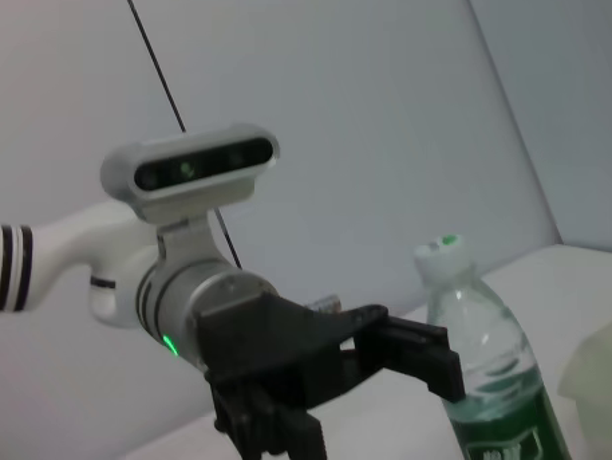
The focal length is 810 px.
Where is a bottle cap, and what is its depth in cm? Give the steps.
Pixel: (443, 258)
Edges: (418, 270), (467, 248)
Span in the image = √((467 − 418)² + (270 − 248)²) = 54 px
True span ≈ 3.0 cm
Distance = focal length × true span ÷ span in the image = 810 × 3.0 ÷ 54 = 45.0 cm
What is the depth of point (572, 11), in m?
0.809
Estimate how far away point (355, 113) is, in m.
0.935
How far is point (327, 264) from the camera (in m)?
0.925
